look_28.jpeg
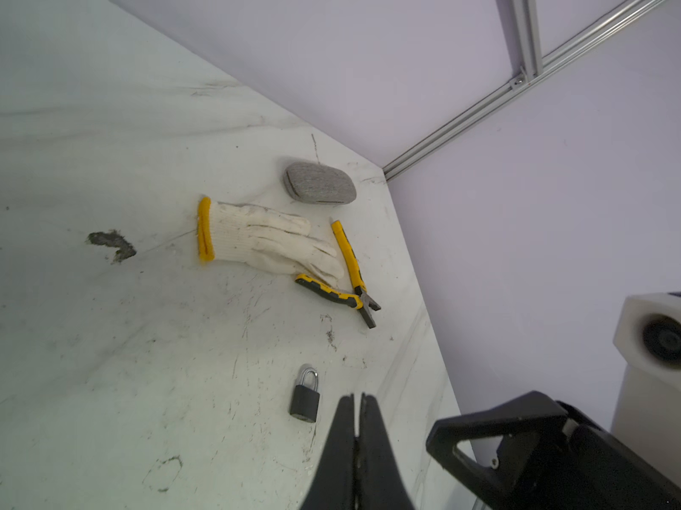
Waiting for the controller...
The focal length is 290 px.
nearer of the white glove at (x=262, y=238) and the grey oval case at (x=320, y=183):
white glove
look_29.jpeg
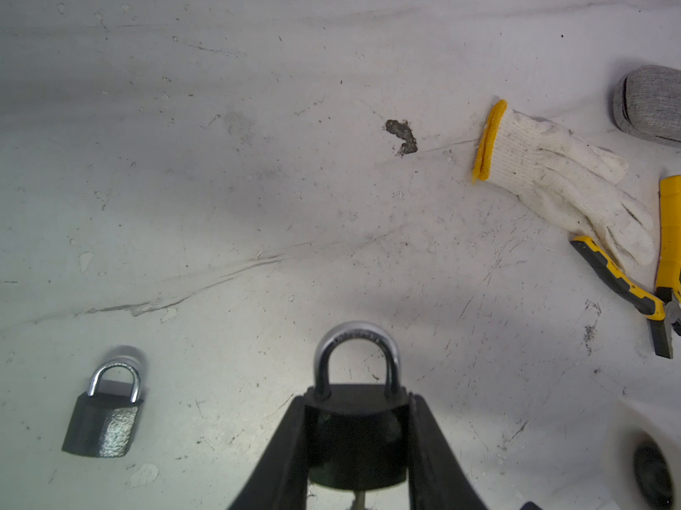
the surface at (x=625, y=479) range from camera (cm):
9
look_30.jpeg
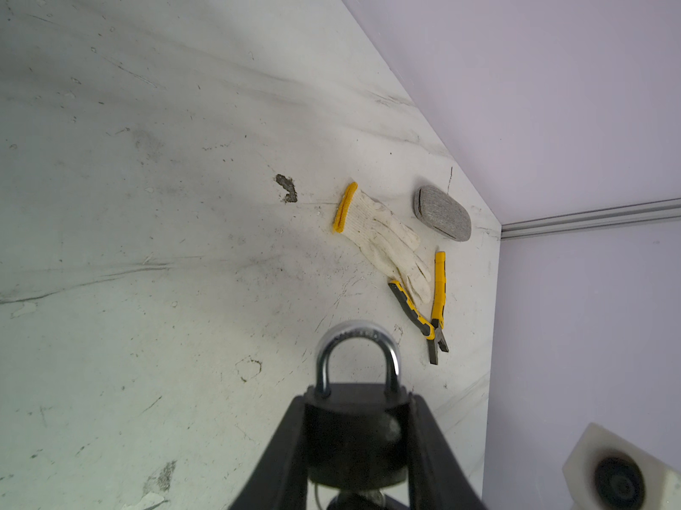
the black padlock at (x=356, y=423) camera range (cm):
8
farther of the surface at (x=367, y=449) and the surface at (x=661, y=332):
surface at (x=661, y=332)
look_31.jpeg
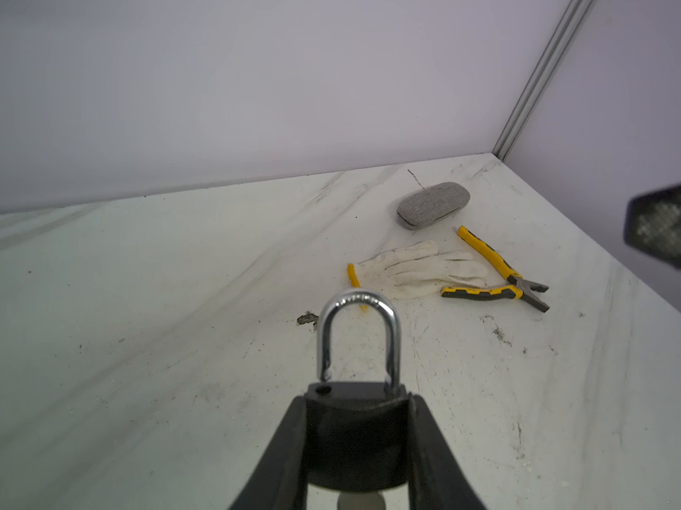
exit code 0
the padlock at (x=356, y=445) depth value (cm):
9
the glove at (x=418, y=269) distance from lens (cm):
41
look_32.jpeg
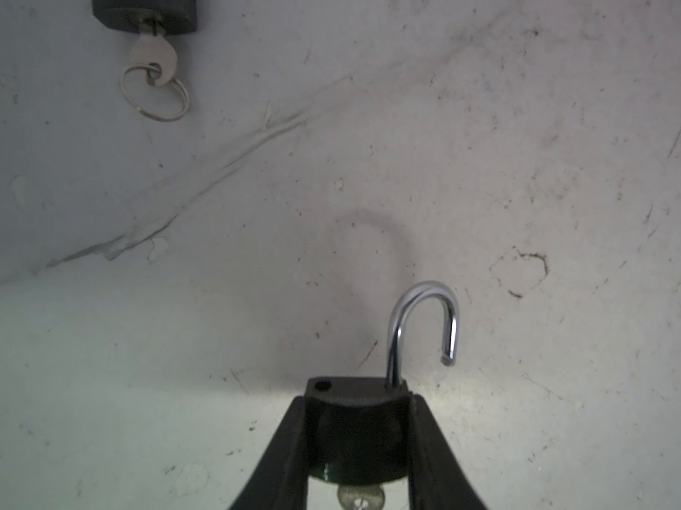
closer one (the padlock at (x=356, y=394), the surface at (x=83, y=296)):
padlock at (x=356, y=394)
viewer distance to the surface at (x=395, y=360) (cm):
9
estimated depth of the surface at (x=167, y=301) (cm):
12
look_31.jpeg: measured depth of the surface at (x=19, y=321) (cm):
32
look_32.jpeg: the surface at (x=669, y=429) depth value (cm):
12
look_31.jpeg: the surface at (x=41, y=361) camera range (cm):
30
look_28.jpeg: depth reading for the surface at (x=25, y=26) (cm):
26
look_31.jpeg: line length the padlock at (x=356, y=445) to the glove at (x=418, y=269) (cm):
34
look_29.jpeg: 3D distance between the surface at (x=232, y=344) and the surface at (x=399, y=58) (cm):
24
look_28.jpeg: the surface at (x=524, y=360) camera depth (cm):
60
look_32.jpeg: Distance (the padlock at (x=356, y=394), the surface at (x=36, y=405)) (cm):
14
